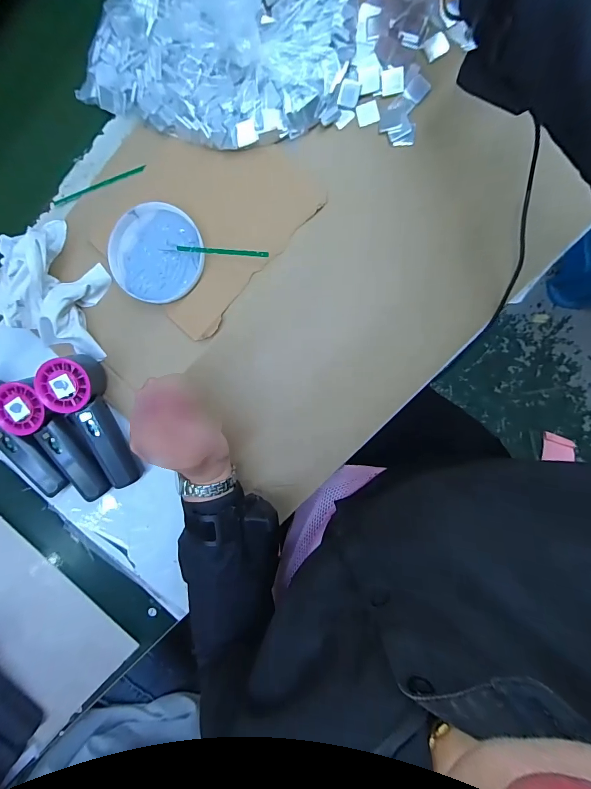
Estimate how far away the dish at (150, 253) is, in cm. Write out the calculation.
Edge pixels: (156, 202), (156, 305)
True span: about 11.1 cm
Apparent span = 305 - 202 = 103 px
Focal length: about 370 px
Depth = focal length * true span / apparent span = 370 * 11.1 / 103 = 39.9 cm
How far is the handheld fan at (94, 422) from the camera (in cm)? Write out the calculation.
Edge pixels: (45, 362), (140, 477)
True span: about 16.5 cm
Apparent span = sqrt((140 - 45)^2 + (477 - 362)^2) = 149 px
Depth = focal length * true span / apparent span = 370 * 16.5 / 149 = 41.0 cm
